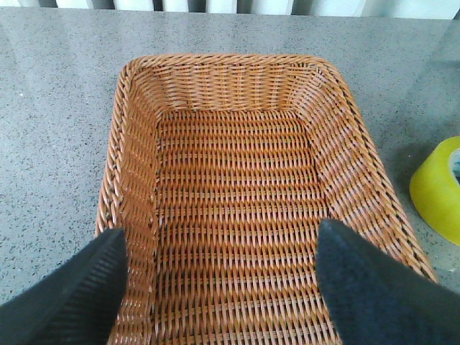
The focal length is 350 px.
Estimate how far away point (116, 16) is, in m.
0.555
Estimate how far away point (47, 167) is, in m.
0.369
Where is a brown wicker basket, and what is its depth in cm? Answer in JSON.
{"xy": [235, 150], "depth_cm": 38.9}
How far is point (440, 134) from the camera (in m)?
0.441
